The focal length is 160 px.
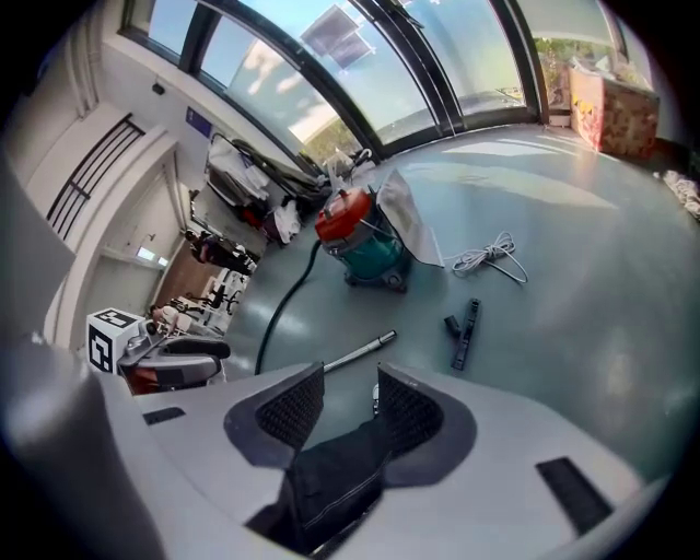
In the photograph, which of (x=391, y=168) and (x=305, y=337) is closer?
(x=305, y=337)

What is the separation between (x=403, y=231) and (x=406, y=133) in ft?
4.691

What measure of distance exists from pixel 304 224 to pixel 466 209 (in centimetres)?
174.9

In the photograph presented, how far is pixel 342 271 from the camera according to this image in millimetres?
1092

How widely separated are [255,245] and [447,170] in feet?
10.586

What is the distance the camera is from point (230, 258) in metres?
2.780

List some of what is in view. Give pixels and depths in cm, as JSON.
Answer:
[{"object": "wand", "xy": [360, 353], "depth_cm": 70.2}, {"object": "nozzle", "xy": [465, 334], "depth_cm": 48.3}]

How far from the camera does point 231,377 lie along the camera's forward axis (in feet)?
4.784

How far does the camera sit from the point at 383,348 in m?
0.681

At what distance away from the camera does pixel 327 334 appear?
0.915 m

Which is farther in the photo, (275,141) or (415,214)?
(275,141)

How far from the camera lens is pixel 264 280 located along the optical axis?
1992 mm

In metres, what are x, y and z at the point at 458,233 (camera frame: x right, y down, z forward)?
(0.526, -0.245, 0.695)

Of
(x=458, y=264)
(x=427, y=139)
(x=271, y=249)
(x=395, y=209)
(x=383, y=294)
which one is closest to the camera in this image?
(x=395, y=209)

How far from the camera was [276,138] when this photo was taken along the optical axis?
1545 mm

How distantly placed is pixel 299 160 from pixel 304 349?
2213mm

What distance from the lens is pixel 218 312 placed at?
3.329m

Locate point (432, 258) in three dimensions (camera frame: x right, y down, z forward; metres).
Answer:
(0.333, -0.104, 0.619)
